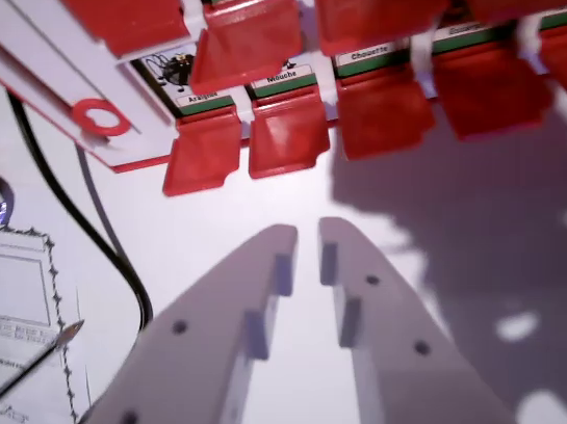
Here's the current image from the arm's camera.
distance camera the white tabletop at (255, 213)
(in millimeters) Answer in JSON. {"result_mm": 166}
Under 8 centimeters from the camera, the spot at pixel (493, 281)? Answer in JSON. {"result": false}
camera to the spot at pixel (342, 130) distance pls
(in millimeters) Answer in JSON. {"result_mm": 115}
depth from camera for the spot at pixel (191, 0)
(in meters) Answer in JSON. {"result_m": 0.094}
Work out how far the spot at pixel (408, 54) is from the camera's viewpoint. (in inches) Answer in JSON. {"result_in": 4.7}
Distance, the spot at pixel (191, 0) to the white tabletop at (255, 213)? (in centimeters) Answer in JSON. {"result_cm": 9.3}
